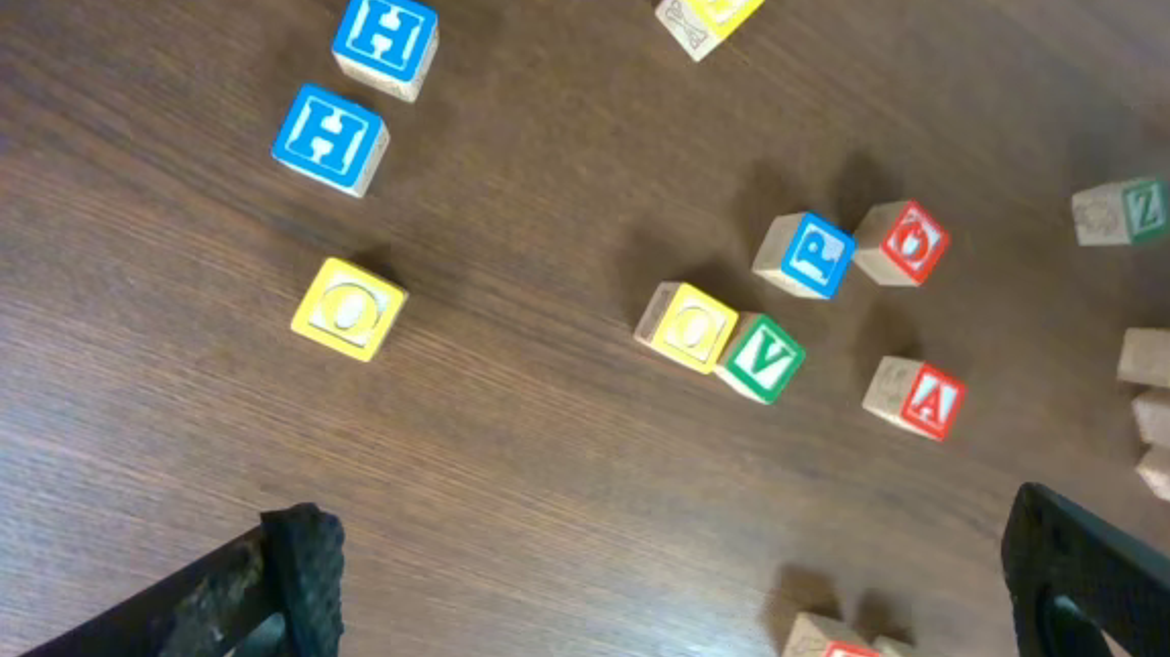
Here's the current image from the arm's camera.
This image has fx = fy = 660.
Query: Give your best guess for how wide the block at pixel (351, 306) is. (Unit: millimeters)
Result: That'd be about 32 mm.
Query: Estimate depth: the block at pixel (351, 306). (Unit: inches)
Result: The block at pixel (351, 306) sits about 9.7 in away.
